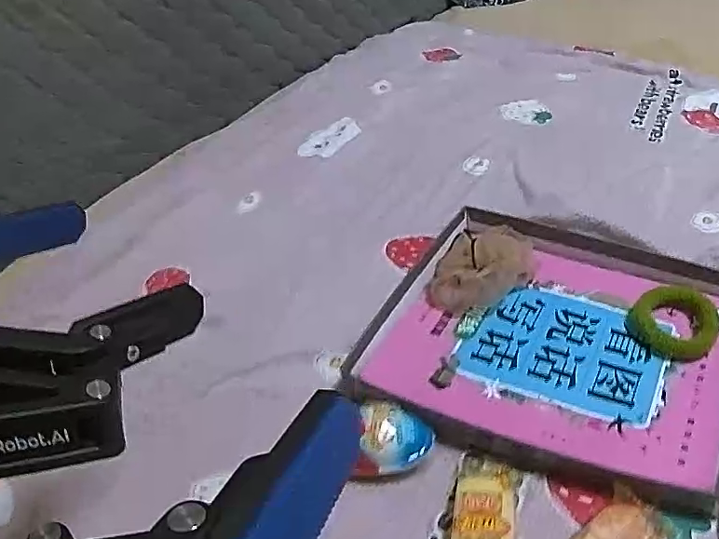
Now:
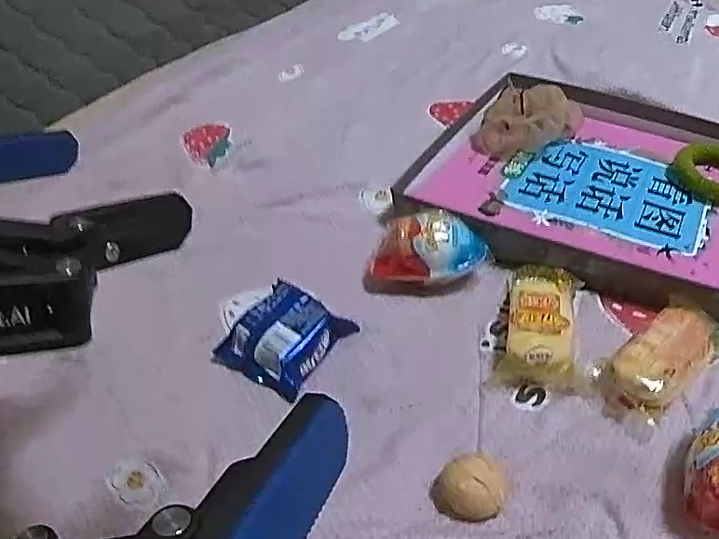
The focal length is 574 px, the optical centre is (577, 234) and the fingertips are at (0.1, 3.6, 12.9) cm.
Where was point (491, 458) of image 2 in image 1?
out of view
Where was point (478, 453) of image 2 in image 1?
out of view
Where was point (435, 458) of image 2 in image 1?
out of view
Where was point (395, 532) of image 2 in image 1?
out of view
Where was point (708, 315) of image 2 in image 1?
[651, 507]
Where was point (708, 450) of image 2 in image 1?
out of view
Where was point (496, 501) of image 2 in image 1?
out of view
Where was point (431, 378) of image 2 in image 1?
out of view
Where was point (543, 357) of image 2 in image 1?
out of view
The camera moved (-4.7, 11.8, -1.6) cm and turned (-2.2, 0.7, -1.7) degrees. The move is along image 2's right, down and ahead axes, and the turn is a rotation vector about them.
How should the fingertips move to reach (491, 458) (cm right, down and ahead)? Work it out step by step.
Same point in image 1: out of view, so can't triangulate
Estimated depth: about 27.3 cm
Right of the camera: about -4.3 cm
Down from the camera: about 11.4 cm
Offset = (right, down, depth) - fingertips = (-4.3, 11.4, 27.3) - (0.1, 3.6, 12.9) = (-4.4, 7.8, 14.4) cm
Between the fingers? no
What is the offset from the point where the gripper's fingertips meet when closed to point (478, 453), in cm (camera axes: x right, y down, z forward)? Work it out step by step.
Same point in image 1: out of view, so can't triangulate
Estimated depth: about 27.2 cm
Right of the camera: about -5.0 cm
Down from the camera: about 11.1 cm
Offset = (right, down, depth) - fingertips = (-5.0, 11.1, 27.2) - (0.1, 3.6, 12.9) = (-5.1, 7.5, 14.3) cm
Between the fingers? no
